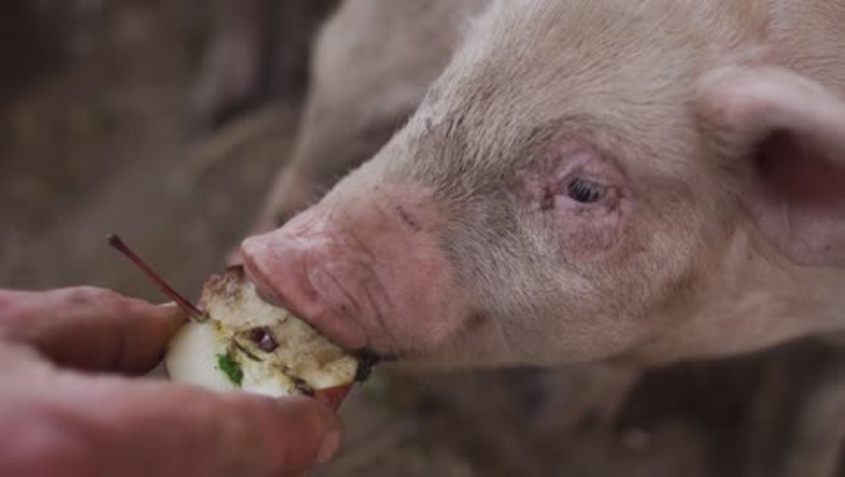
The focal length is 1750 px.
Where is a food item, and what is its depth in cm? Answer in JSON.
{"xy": [253, 344], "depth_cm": 56.9}
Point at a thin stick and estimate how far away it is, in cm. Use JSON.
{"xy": [154, 277], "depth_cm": 56.4}
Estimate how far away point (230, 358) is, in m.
0.555
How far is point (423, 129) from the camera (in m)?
0.633
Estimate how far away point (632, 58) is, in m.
0.613
